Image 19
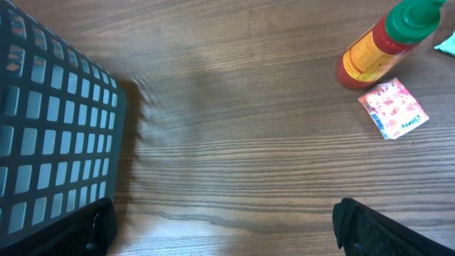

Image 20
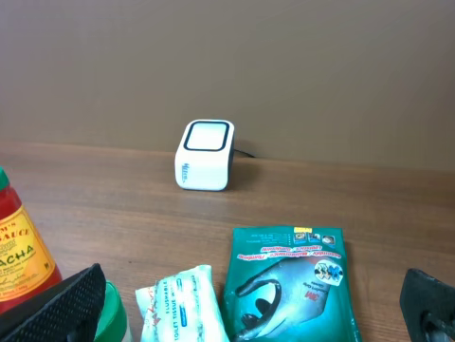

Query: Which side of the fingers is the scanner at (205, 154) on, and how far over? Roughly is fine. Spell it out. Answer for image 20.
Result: eight centimetres left
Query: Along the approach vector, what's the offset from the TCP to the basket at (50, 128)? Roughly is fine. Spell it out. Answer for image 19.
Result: fifteen centimetres
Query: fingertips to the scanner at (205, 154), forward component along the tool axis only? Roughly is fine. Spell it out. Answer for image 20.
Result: forty centimetres
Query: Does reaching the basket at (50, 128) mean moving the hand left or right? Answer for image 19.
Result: left
